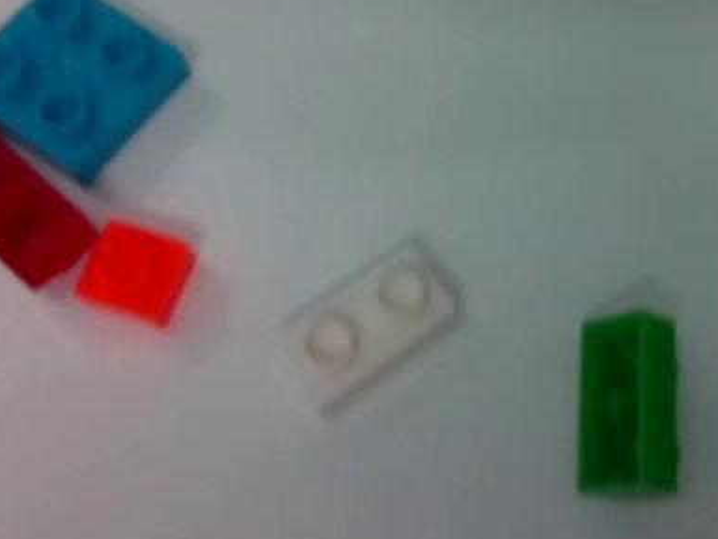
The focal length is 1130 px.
The blue brick at (73, 75) measures 3.2 cm across.
